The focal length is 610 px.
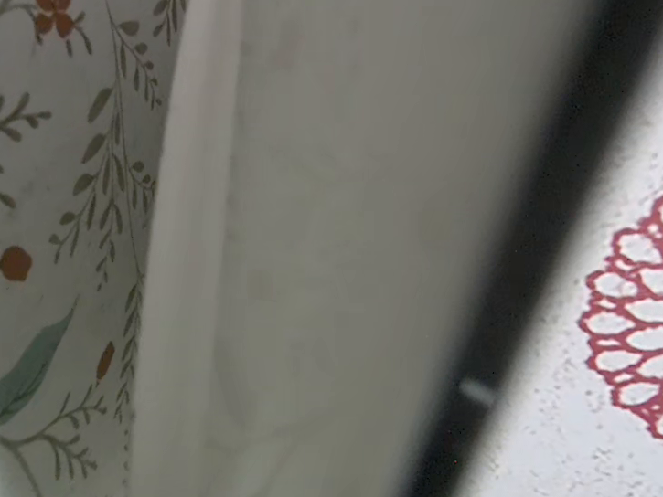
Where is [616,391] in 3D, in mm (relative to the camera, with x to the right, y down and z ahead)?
(193, 95, 516)

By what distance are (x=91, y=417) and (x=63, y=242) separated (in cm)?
5.1

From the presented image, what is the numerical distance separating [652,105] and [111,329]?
0.384 metres

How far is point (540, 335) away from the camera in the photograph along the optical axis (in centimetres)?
51.1

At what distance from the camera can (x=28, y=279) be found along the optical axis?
4.54 inches

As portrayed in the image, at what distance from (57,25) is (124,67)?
0.027m

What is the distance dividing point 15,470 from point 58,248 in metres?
0.046

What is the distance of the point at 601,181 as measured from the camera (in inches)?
18.03

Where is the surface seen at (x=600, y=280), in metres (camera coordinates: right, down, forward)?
(0.172, 0.019, 0.484)

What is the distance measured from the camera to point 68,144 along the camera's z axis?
12.1cm

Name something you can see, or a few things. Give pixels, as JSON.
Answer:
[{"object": "plate", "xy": [338, 162]}]

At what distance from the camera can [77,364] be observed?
13.9 cm

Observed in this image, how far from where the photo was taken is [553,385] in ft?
1.721

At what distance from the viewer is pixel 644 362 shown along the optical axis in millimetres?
502

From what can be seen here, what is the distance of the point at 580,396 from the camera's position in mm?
524
